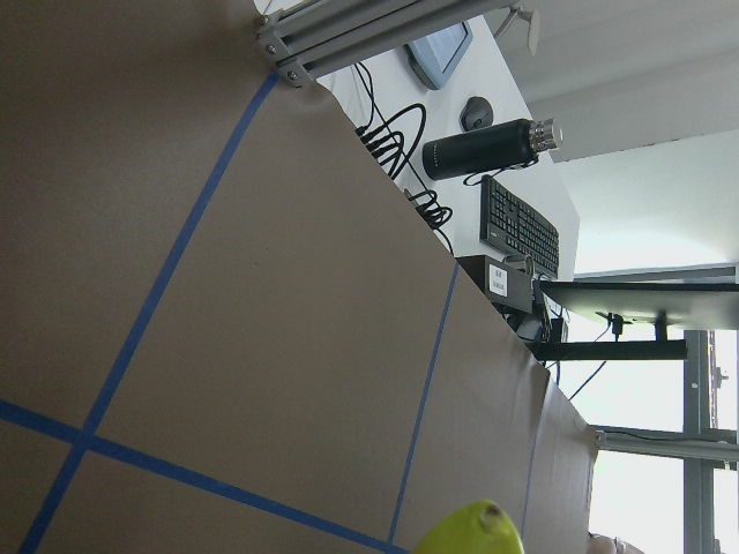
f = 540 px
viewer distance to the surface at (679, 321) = 1.06 meters
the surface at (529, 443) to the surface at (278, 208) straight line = 0.70 meters
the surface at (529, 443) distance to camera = 0.97 meters
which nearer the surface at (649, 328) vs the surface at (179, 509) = The surface at (179, 509)
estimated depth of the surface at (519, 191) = 1.31 meters
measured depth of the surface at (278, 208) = 0.52 meters
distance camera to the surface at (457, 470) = 0.76 meters
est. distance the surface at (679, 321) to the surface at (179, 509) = 1.00 meters
